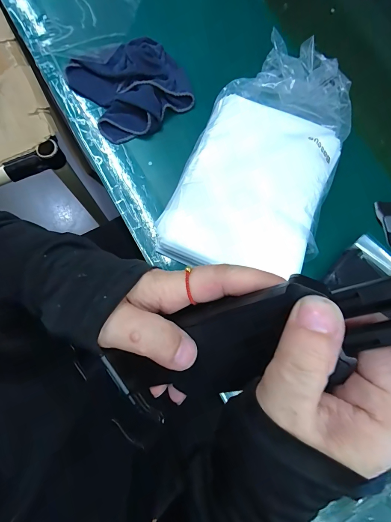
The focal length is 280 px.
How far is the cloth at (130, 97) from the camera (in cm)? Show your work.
Opposite edges: (102, 51), (155, 133)
Real span ≈ 13.1 cm
Apparent span = sqrt((155 - 102)^2 + (133 - 51)^2) = 98 px
Depth = focal length * real span / apparent span = 280 * 13.1 / 98 = 37.4 cm
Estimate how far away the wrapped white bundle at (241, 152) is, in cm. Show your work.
Opposite edges: (275, 28), (211, 264)
Real span ≈ 30.8 cm
Apparent span = sqrt((275 - 211)^2 + (264 - 28)^2) = 245 px
Depth = focal length * real span / apparent span = 280 * 30.8 / 245 = 35.2 cm
